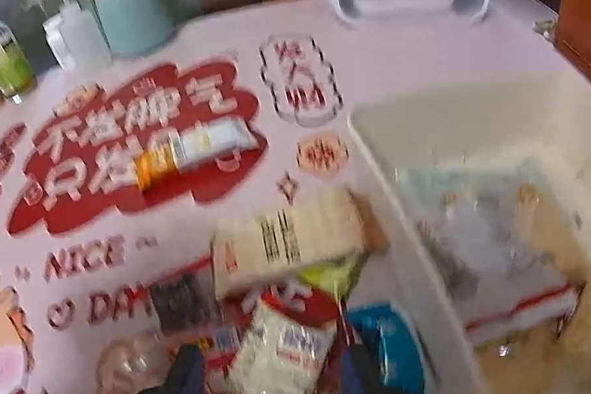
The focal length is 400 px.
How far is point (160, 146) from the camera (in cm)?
42.6
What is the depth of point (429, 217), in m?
0.237
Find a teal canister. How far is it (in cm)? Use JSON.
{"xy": [133, 8], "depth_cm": 49.9}
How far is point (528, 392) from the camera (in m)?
0.207
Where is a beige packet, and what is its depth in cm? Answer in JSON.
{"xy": [289, 238], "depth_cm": 29.4}
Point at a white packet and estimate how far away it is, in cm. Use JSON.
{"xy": [284, 356], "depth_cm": 25.6}
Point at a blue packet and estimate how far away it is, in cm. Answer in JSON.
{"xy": [392, 349], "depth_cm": 24.2}
